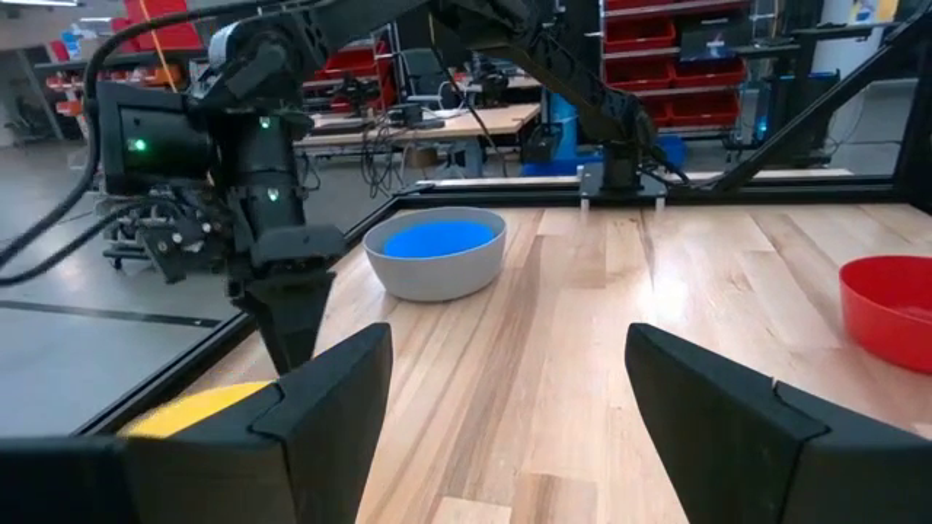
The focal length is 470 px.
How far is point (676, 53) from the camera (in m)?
3.644
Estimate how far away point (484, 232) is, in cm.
56.0
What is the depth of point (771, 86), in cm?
336.0
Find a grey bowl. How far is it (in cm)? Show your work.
Position in the image: (434, 270)
Edge pixels: (369, 261), (504, 249)
Size in pixels = √((504 - 369)² + (261 - 249)²) = 136 px
Physical size ≈ 14.1 cm
Depth = focal length × physical size / size in pixels = 470 × 14.1 / 136 = 48.7 cm
